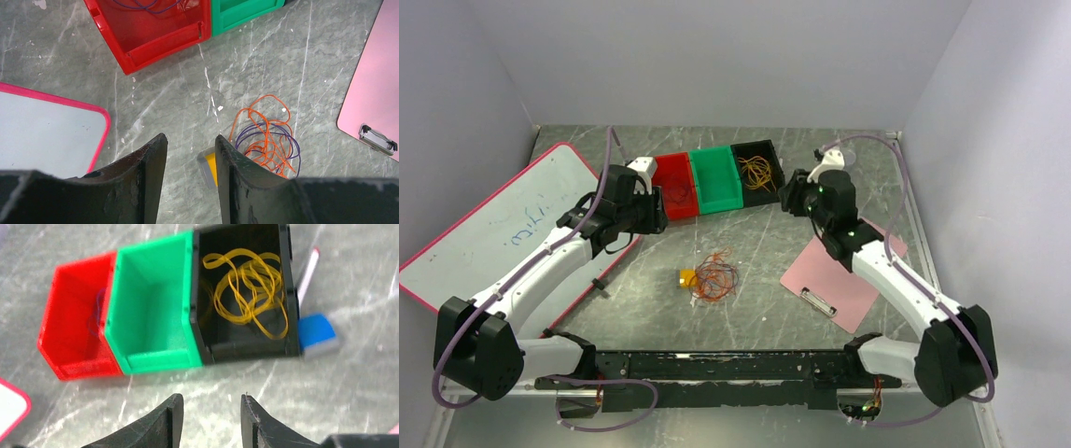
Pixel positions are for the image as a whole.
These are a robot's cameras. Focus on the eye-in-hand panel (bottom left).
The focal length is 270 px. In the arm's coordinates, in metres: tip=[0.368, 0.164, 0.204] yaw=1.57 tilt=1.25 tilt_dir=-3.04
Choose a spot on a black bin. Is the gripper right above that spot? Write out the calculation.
Black bin: pixel (290, 315)
Where the gripper would land: (265, 437)
Offset right in the image ≈ 0.046 m
Offset up in the image ≈ 0.119 m
Image right, in the arm's axes = (cos(yaw), sin(yaw)) = (cos(1.57), sin(1.57)) = (0.001, 1.000)
Image up, in the arm's axes = (-sin(yaw), cos(yaw)) = (-1.000, 0.001)
Move = offset right * image right + offset up * image up = 0.046 * (0.001, 1.000) + 0.119 * (-1.000, 0.001) = (-0.119, 0.046) m
Target = tip + move = (0.368, 0.164) + (-0.119, 0.046) = (0.249, 0.210) m
Distance to move = sqrt((-0.119)^2 + 0.046^2) = 0.128 m
Lined up (within 0.02 m)? 0.128 >= 0.02, so no
